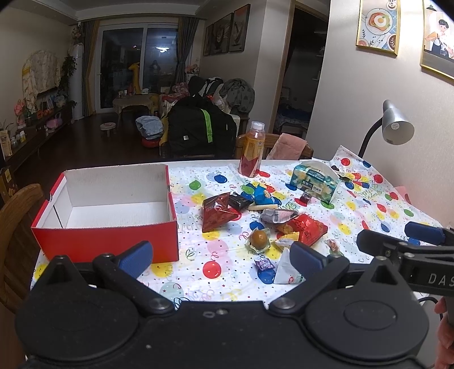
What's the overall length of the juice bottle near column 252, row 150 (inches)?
7.5 in
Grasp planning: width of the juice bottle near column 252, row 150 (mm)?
64 mm
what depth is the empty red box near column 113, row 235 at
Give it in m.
0.310 m
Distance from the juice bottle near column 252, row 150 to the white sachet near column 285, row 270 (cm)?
41.5 cm
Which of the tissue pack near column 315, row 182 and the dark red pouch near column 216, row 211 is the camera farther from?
The tissue pack
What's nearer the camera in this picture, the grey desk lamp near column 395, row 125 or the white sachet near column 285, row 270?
The white sachet
